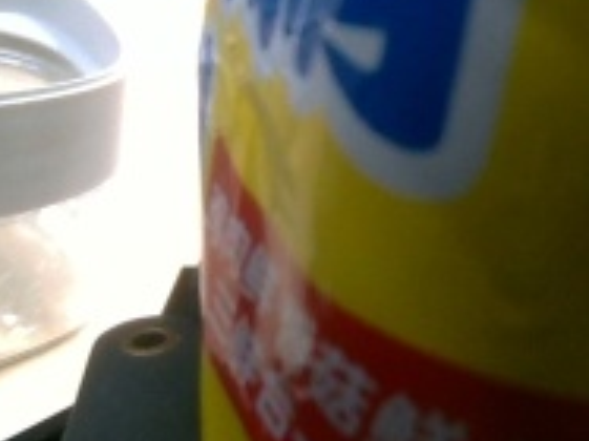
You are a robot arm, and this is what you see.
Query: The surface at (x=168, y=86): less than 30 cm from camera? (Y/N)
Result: N.
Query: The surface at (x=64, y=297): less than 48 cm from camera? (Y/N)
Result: Y.
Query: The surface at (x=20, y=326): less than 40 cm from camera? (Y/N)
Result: Y.
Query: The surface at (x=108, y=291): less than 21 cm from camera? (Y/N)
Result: N.
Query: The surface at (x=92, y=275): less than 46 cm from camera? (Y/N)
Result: Y.
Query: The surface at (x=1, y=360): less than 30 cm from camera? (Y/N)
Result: Y.
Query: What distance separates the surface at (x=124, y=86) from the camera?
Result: Roughly 18.6 cm.
